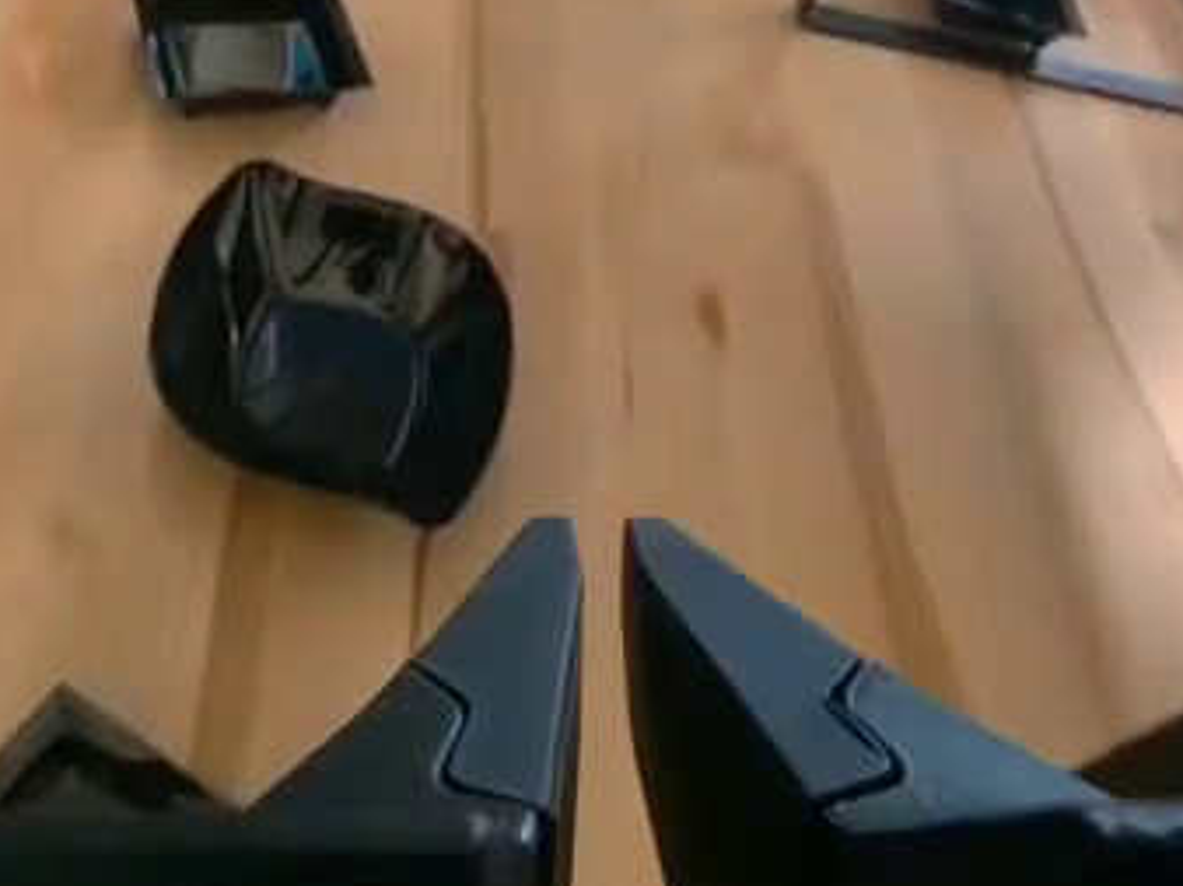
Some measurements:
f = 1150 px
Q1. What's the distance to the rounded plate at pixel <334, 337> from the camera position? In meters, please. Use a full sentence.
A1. From the viewpoint of this photo, the rounded plate at pixel <334, 337> is 0.284 m away.

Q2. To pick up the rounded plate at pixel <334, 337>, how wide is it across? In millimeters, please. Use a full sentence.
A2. The width of the rounded plate at pixel <334, 337> is 85 mm.

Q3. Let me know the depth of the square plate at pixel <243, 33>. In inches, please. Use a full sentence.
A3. In camera coordinates, the square plate at pixel <243, 33> has a depth of 13.5 in.

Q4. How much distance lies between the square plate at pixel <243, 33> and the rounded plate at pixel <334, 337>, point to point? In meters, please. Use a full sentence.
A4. The actual distance between the square plate at pixel <243, 33> and the rounded plate at pixel <334, 337> is close to 0.116 m.

